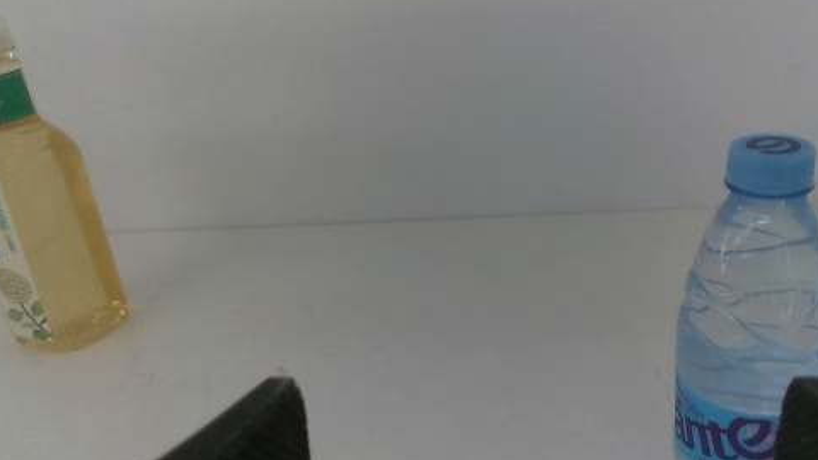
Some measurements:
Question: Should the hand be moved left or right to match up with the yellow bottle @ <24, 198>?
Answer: left

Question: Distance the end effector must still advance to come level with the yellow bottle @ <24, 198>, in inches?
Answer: 13.0

